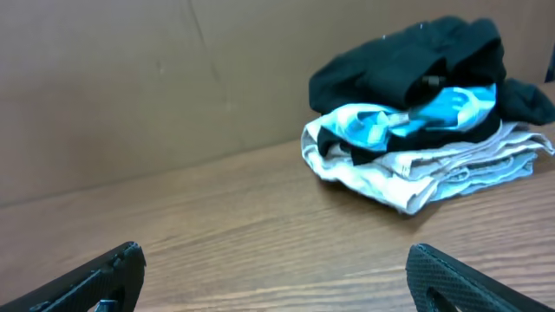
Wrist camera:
**So how far away from us is the surface at (383, 282) in this picture?
a) 7.2 centimetres
b) 17.6 centimetres
c) 11.3 centimetres
d) 27.5 centimetres**
d

**Which of these is closer to the viewer: the surface at (20, 118) or the surface at (362, 208)?
a) the surface at (362, 208)
b) the surface at (20, 118)**
a

**Need to know the nearer one: the surface at (310, 48) or the surface at (110, 194).
a) the surface at (110, 194)
b) the surface at (310, 48)**
b

**Can you estimate how far the surface at (383, 282) is from the surface at (343, 267)?
a) 1.3 centimetres
b) 2.3 centimetres
c) 8.0 centimetres
d) 4.3 centimetres**
d

